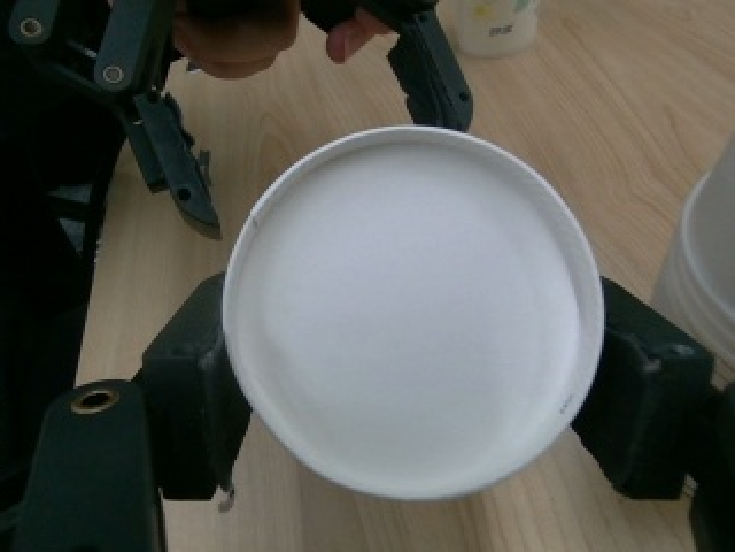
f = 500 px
Question: closest to cam between the point at <180, 336> and the point at <559, 132>?
Answer: the point at <180, 336>

Question: Looking at this photo, would you say the point at <619, 93> is nearer to the camera than the cup at <416, 311>? Answer yes or no.
Answer: no

Question: What's the distance from my viewpoint to the point at <531, 481>?
Answer: 181 mm

Question: What's the z-distance of the point at <687, 405> from the camera?
Answer: 71 mm

Question: How far back from the lens is the point at <262, 111>?
Answer: 374 mm

Question: Depth to the point at <134, 51>, please.
Answer: 131 mm

